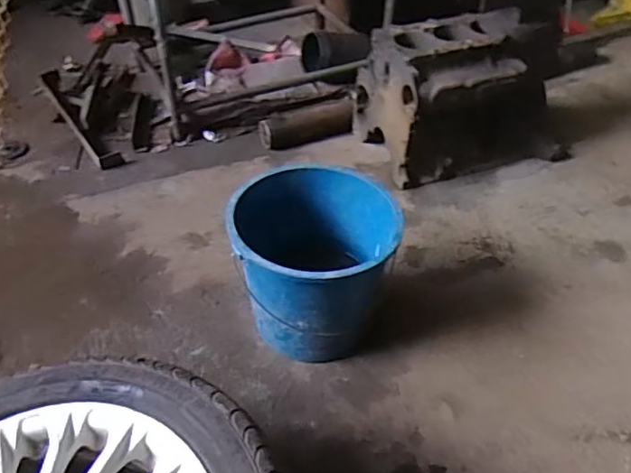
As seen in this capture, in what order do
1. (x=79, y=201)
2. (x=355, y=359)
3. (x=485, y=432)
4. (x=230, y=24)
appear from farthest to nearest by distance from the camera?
(x=230, y=24) > (x=79, y=201) > (x=355, y=359) > (x=485, y=432)

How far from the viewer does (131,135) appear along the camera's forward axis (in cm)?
161.6

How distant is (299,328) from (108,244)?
0.554m

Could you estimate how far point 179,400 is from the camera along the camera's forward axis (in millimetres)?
660

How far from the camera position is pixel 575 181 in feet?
4.930

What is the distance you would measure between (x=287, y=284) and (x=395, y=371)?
30.5cm

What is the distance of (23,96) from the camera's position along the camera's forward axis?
1.826 meters

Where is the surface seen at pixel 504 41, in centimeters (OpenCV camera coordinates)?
(43.8, -45.1, 135.0)

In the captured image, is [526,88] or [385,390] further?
[526,88]

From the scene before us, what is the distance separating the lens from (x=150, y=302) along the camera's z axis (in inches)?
45.27

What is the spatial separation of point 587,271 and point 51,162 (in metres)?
1.326

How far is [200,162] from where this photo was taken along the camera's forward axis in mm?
1534

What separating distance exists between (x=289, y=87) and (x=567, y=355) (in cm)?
107.2

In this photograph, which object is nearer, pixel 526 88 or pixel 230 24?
pixel 526 88

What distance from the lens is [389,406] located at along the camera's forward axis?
97.2 cm

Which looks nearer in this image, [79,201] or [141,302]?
[141,302]

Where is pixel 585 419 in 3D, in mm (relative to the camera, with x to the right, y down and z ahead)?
(457, 311, 967)

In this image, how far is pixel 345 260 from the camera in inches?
43.01

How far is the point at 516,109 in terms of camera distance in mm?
1487

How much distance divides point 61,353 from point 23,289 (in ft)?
0.760

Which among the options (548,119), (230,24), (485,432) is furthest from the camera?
(230,24)

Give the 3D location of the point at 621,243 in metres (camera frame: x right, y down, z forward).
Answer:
(0.697, 0.016, 1.315)

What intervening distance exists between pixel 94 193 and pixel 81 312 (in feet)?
1.287
